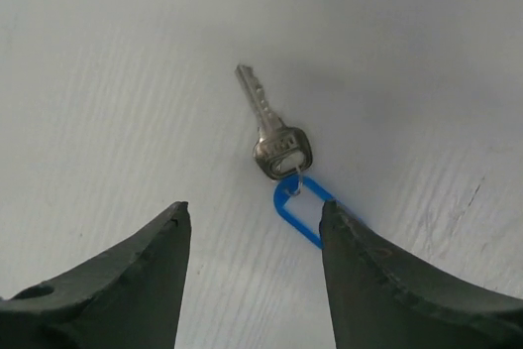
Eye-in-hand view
[INFO] the silver key located at (282, 152) distance (gripper tips): 0.048 m
